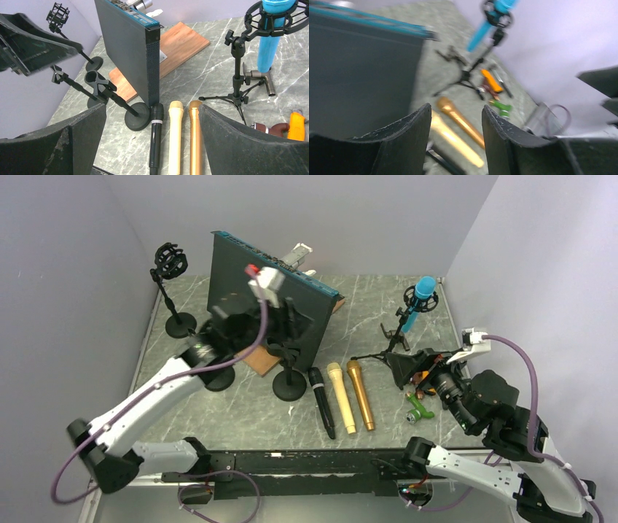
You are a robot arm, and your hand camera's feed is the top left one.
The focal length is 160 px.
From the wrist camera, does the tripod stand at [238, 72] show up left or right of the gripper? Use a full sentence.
Compared with the jaws, the tripod stand at [238, 72] is off to the right.
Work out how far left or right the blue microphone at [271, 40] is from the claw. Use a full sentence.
Seen from the wrist camera, the blue microphone at [271, 40] is offset from the fingertips by 0.227 meters to the right.
